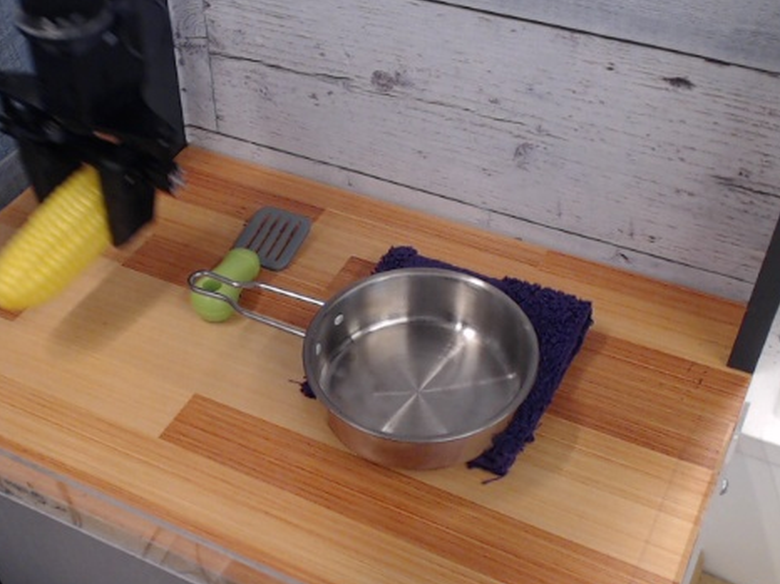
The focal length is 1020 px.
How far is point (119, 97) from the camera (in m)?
0.465
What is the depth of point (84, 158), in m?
0.478
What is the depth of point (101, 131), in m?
0.452
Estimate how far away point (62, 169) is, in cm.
50.1
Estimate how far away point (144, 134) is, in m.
0.448
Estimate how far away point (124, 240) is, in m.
0.490
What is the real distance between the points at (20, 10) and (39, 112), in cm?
5.7
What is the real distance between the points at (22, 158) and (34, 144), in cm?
1.4
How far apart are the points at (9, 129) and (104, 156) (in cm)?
5.9
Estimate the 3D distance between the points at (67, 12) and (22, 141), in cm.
8.0
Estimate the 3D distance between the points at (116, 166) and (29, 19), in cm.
7.1
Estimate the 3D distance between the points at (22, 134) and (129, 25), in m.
0.073
